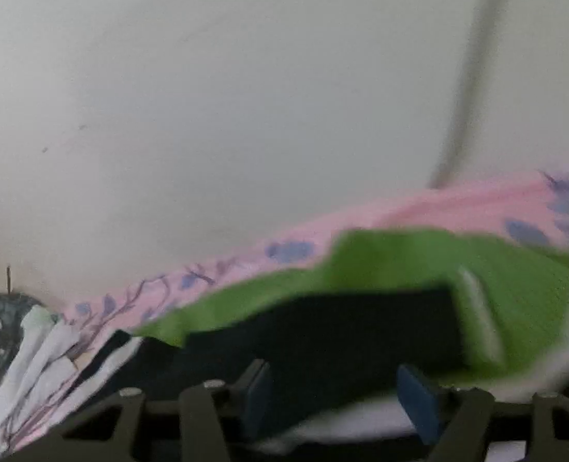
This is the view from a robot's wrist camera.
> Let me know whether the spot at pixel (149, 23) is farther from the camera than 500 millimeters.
nope
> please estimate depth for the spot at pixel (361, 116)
319 millimeters
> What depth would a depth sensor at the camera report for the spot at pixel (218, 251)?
416 millimeters
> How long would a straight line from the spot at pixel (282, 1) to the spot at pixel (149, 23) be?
135 millimeters
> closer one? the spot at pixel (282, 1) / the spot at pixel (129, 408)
the spot at pixel (129, 408)
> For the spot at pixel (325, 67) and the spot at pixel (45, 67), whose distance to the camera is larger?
the spot at pixel (45, 67)
